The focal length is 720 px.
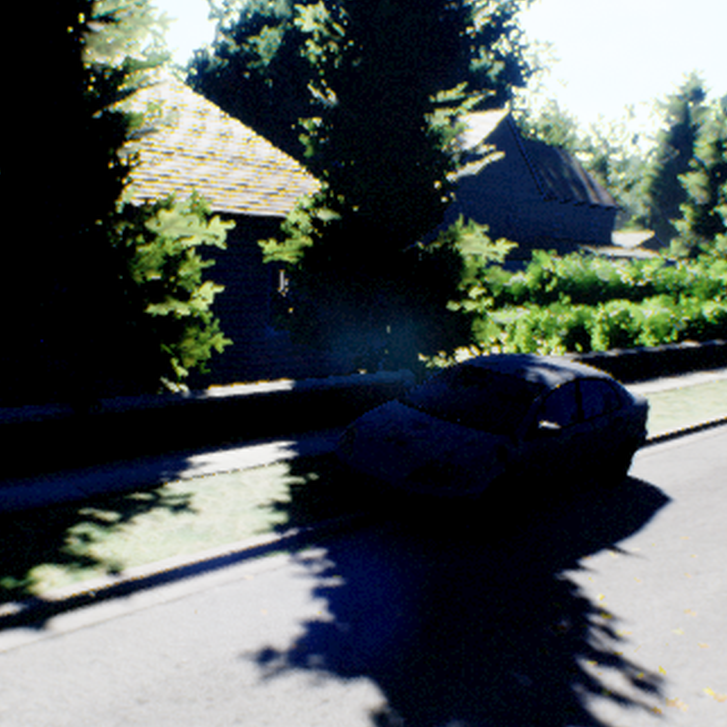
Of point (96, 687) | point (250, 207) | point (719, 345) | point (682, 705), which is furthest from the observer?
point (719, 345)

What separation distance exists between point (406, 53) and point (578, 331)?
26.1ft

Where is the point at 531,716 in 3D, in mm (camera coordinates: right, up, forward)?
(1102, -2347, 4612)

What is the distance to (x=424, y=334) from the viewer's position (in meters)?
14.3

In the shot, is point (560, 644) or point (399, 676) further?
point (560, 644)

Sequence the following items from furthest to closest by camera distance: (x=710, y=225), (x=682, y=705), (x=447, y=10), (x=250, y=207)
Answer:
(x=710, y=225), (x=250, y=207), (x=447, y=10), (x=682, y=705)

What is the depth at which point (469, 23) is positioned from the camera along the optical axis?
13.0 meters

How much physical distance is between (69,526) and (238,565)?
71.2 inches

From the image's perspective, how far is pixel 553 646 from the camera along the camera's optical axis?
18.2 ft

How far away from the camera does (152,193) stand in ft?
45.0

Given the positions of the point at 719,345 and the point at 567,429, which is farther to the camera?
the point at 719,345

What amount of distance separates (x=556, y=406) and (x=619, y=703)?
4.18m

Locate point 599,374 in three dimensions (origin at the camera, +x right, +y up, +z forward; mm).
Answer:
(2971, -198, 9468)

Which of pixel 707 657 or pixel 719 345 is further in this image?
pixel 719 345

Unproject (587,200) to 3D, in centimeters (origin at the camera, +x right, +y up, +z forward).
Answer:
(1567, 1116, 5413)

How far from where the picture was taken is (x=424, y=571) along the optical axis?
22.2ft

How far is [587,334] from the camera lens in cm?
1913

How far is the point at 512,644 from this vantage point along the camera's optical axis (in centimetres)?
553

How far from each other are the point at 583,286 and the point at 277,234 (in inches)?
672

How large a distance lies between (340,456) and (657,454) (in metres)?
6.41

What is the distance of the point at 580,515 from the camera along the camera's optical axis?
871 cm

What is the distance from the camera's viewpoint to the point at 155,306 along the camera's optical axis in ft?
34.0

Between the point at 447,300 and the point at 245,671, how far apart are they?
1067 cm
